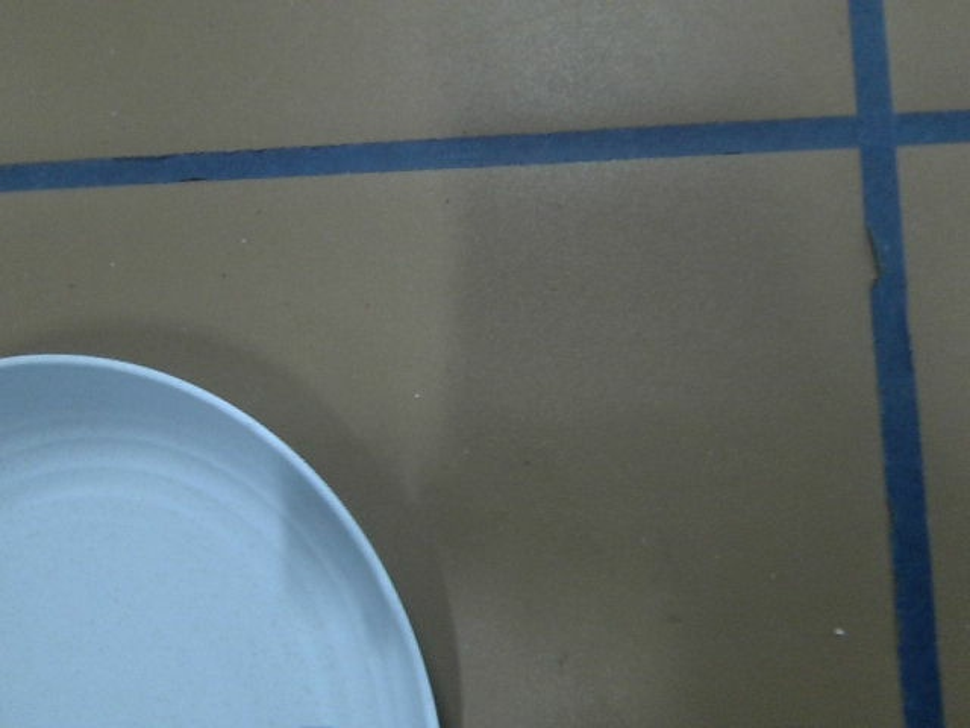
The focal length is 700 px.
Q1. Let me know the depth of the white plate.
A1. 21 cm.

